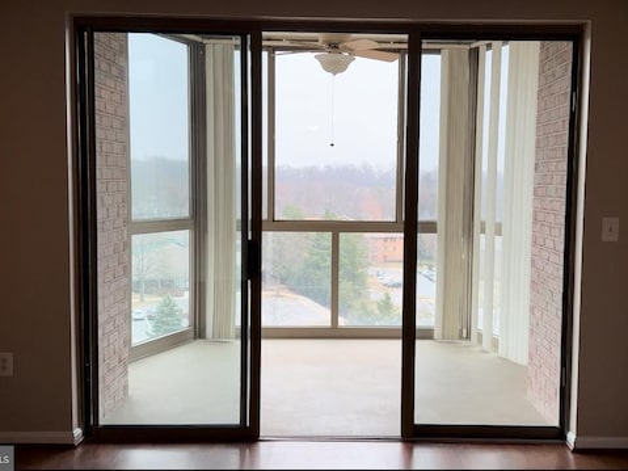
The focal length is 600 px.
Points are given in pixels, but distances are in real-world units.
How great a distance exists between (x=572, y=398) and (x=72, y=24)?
315 cm

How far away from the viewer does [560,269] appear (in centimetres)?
310

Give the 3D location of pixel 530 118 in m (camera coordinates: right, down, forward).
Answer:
(1.24, -0.67, 3.35)

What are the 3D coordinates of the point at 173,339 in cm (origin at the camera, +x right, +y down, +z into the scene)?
(-74, 55, 325)

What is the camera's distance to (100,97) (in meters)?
3.11

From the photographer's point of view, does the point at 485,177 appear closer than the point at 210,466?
No

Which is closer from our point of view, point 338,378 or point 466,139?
point 466,139

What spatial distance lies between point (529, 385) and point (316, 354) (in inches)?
80.4

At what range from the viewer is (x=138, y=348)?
326 cm

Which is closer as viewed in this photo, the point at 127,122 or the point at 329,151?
the point at 127,122

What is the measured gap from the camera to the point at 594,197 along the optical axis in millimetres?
2886

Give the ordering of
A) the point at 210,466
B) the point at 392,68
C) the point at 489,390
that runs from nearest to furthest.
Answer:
1. the point at 210,466
2. the point at 489,390
3. the point at 392,68

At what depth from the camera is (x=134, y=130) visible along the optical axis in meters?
3.13

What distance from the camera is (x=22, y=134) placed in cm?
303

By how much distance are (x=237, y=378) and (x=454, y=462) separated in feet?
3.89

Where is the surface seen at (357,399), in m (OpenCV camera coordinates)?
(0.28, 1.06, 3.85)

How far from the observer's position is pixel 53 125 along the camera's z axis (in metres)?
3.01

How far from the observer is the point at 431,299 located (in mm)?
3292

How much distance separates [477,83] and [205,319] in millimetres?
1977

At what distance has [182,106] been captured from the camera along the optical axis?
123 inches

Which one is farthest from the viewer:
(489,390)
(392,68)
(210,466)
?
(392,68)

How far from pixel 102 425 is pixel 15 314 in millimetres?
726

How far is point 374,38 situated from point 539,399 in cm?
313
